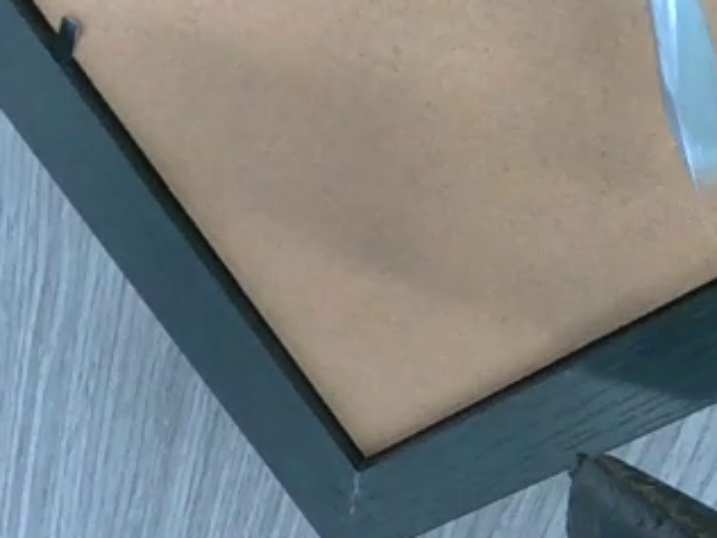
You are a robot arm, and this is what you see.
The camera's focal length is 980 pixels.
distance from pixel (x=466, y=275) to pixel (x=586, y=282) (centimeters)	2.1
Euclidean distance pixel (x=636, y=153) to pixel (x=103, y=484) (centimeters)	16.1
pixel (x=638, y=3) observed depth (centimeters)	15.9
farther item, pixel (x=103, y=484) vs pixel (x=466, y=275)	pixel (x=103, y=484)
